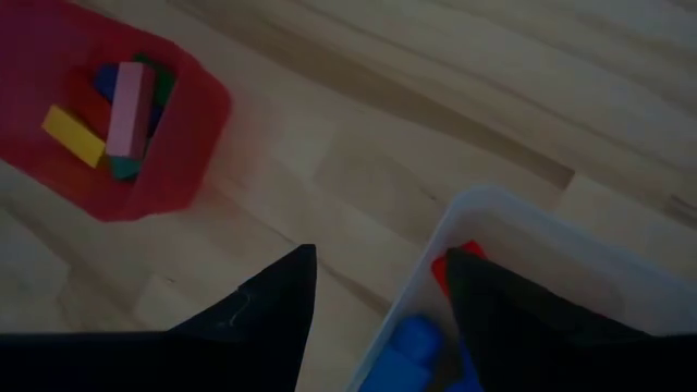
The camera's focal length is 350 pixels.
From where the picture was taken, the green block near [160, 83] is about 286 mm away.
From the look of it, the red plastic tub near [59, 39] is 297 mm from the camera.
The straight-line distance between the green block near [160, 83] and the long pink block near [132, 103] is 29 mm.
The width across the long pink block near [132, 103] works out to 28 mm.
Measured end to end, the long pink block near [132, 103] is approximately 73 mm.
